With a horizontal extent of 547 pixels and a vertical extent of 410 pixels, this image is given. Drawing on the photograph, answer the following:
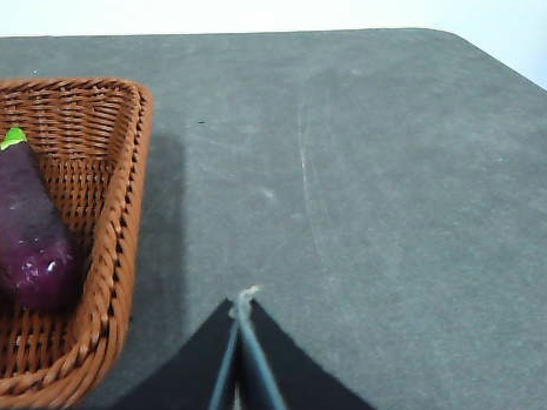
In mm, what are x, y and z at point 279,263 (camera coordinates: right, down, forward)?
(4, 37, 330)

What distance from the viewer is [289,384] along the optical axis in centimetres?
8.7

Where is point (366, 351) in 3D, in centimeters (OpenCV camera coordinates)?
(4.8, 7.6, 27.7)

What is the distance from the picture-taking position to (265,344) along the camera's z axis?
0.331 feet

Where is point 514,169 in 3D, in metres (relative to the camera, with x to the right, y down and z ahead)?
(0.194, -0.028, 0.441)

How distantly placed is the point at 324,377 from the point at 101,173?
0.331m

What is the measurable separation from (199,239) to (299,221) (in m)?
0.071

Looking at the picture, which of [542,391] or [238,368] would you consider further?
[542,391]

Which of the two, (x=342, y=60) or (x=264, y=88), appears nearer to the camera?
(x=264, y=88)

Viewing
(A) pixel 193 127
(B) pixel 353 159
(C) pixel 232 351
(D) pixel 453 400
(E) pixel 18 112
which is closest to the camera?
(C) pixel 232 351

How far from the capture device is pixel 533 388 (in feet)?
0.869

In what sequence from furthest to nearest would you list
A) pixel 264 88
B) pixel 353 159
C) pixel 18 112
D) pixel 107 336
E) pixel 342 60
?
pixel 342 60, pixel 264 88, pixel 353 159, pixel 18 112, pixel 107 336

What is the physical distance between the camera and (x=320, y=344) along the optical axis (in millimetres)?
279

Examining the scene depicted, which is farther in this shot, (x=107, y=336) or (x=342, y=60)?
(x=342, y=60)

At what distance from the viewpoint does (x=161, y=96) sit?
1.746 ft

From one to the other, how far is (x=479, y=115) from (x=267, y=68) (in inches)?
9.26

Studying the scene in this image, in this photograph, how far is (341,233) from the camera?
0.360m

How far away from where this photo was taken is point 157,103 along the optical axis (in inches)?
20.38

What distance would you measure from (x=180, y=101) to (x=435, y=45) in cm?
38.1

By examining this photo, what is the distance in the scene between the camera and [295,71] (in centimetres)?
61.2

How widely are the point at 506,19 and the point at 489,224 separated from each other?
0.524m

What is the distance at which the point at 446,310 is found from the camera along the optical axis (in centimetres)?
30.4
